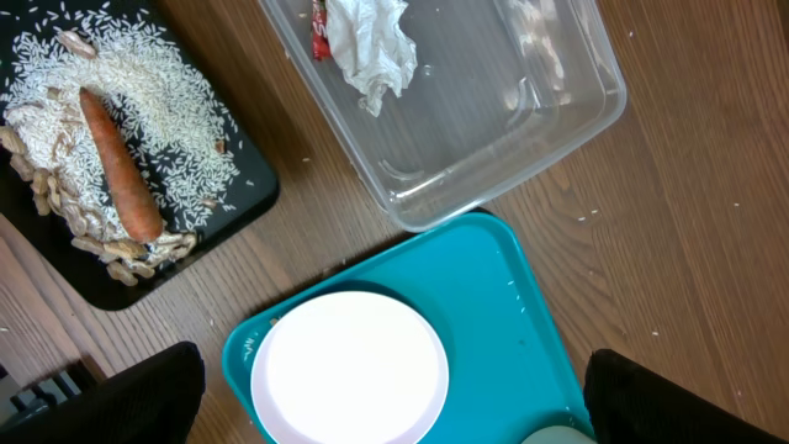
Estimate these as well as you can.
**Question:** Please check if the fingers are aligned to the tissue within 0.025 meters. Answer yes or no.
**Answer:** No.

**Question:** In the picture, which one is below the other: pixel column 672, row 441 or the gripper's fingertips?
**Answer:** Pixel column 672, row 441.

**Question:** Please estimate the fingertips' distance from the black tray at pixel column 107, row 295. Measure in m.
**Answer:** ~0.337 meters.

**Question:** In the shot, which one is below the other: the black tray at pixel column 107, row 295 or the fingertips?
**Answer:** The fingertips.

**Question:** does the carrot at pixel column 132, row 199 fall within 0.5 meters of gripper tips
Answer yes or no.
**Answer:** Yes.

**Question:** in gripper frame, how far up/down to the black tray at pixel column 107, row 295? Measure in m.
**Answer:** Down by 0.128 meters.

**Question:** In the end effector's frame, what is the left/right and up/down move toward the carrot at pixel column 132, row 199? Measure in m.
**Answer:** Left by 0.211 meters; down by 0.051 meters.

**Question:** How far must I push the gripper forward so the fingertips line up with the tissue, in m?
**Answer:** ~0.255 meters.

